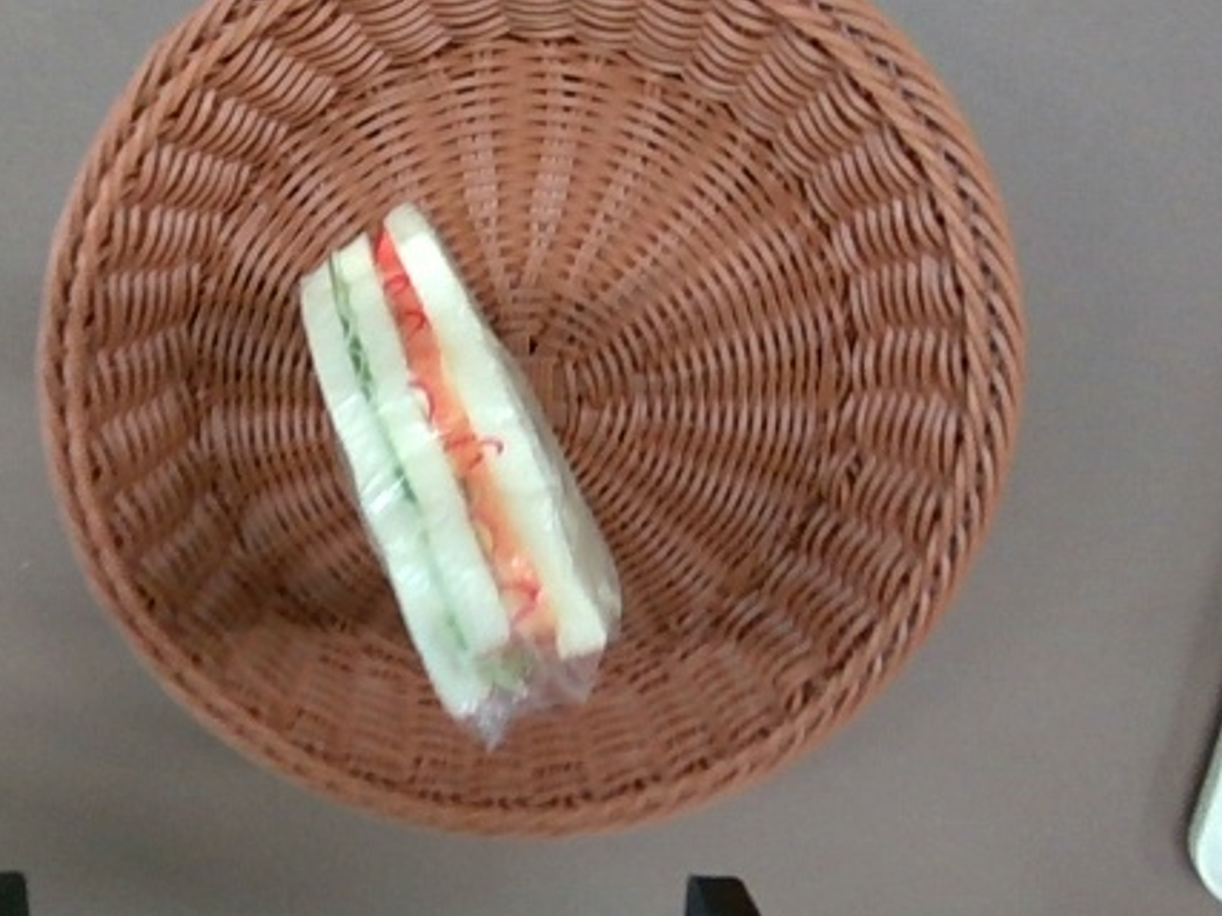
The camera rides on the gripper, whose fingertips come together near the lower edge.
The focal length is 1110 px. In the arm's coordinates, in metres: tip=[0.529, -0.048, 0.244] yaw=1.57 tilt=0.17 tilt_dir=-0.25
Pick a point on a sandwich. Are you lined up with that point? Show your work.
Sandwich: pixel (456, 493)
Spot straight below the gripper: (421, 563)
Gap right in the picture ≈ 0.009 m
Gap up in the picture ≈ 0.016 m
Picture right, in the arm's axes = (cos(yaw), sin(yaw)) = (cos(1.57), sin(1.57)) = (0.001, 1.000)
Picture up, in the arm's axes = (-sin(yaw), cos(yaw)) = (-1.000, 0.001)
Move = gap right × picture right + gap up × picture up = 0.009 × (0.001, 1.000) + 0.016 × (-1.000, 0.001) = (-0.016, 0.009) m
Target = tip + move = (0.529, -0.048) + (-0.016, 0.009) = (0.513, -0.039) m
Length of the move = √((-0.016)² + 0.009²) = 0.018 m
Lined up (within 0.02 m)? 0.018 < 0.02, so yes
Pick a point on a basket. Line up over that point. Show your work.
Basket: pixel (785, 210)
Spot straight below the gripper: (421, 563)
Gap right in the picture ≈ 0.111 m
Gap up in the picture ≈ 0.085 m
Picture right, in the arm's axes = (cos(yaw), sin(yaw)) = (cos(1.57), sin(1.57)) = (0.001, 1.000)
Picture up, in the arm's axes = (-sin(yaw), cos(yaw)) = (-1.000, 0.001)
Move = gap right × picture right + gap up × picture up = 0.111 × (0.001, 1.000) + 0.085 × (-1.000, 0.001) = (-0.085, 0.111) m
Target = tip + move = (0.529, -0.048) + (-0.085, 0.111) = (0.444, 0.063) m
Length of the move = √((-0.085)² + 0.111²) = 0.140 m
Lined up before moving (within 0.02 m)? 0.140 ≥ 0.02, so no
